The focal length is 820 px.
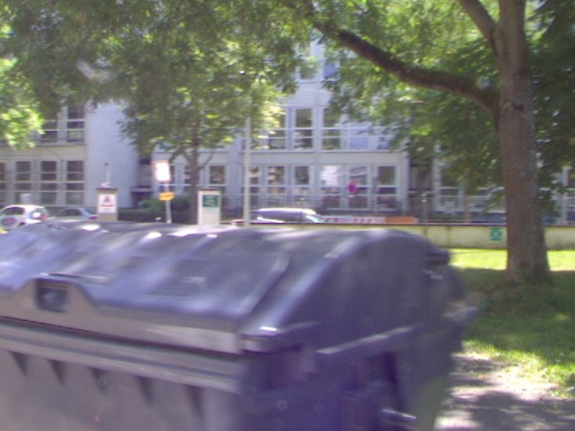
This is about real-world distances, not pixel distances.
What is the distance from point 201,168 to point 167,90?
27400mm

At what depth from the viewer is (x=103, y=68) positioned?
1372cm

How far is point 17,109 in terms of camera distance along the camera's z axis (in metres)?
40.9

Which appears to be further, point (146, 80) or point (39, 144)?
point (39, 144)

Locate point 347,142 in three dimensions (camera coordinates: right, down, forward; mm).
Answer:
(3755, -4680, 55187)

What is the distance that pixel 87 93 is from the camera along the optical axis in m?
14.1

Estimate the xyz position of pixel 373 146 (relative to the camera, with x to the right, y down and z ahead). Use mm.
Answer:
(5406, -4340, 54808)

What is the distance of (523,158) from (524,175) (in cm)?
22

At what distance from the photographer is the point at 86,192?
49629 mm

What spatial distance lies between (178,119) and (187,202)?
31476 millimetres

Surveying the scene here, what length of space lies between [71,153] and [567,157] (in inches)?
1546

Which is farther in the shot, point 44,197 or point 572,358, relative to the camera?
point 44,197

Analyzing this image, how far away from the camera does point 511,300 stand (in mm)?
10829

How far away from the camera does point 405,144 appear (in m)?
56.5

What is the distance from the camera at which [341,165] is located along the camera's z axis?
5529 centimetres

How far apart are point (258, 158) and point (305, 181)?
11.5ft

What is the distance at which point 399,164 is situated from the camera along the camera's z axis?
178 ft

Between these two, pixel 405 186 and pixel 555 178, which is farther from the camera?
pixel 405 186

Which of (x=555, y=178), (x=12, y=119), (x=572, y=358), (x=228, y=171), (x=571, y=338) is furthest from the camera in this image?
(x=228, y=171)

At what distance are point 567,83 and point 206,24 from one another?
7550 mm

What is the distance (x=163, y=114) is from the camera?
1806 cm

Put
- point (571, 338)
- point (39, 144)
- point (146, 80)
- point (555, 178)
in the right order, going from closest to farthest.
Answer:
point (571, 338)
point (555, 178)
point (146, 80)
point (39, 144)

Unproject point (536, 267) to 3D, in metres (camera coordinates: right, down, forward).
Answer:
(3.21, 0.66, 11.33)
